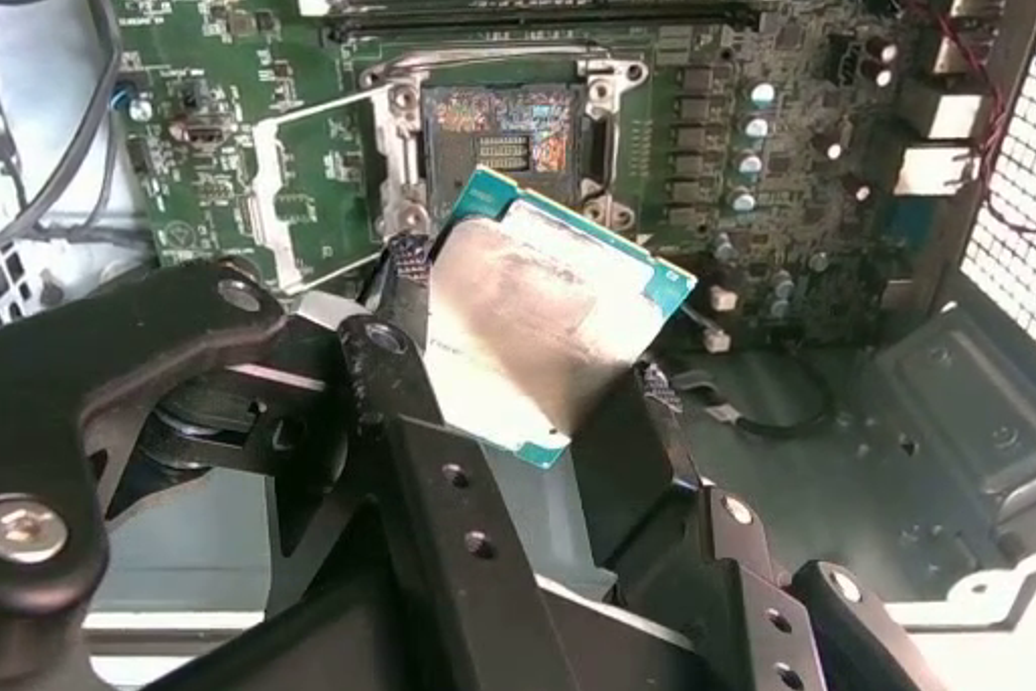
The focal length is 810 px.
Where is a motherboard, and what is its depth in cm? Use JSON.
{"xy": [726, 83], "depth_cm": 28.5}
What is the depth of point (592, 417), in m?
0.154
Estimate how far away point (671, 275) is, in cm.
14.0
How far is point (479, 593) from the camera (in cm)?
7.2
